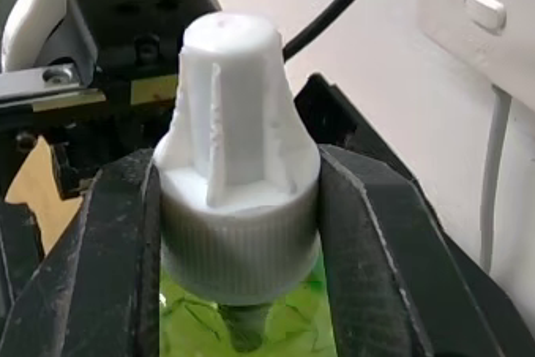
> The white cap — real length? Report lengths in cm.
Roughly 4.4 centimetres.
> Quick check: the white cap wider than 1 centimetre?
Yes
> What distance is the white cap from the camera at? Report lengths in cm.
8.8 centimetres, roughly.
